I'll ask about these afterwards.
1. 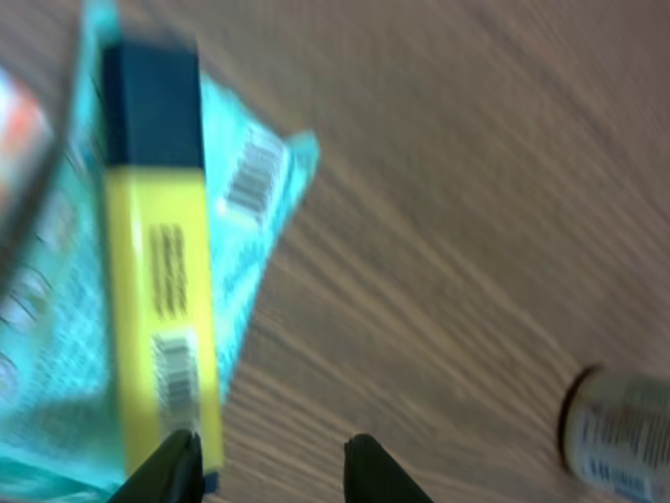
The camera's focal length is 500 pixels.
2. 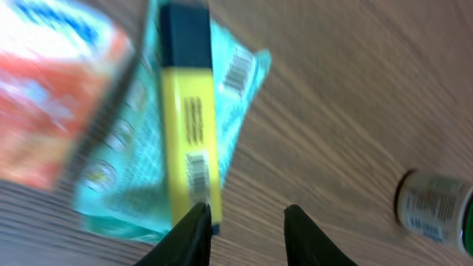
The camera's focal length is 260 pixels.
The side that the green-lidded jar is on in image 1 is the right.
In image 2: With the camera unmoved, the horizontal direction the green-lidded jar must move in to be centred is left.
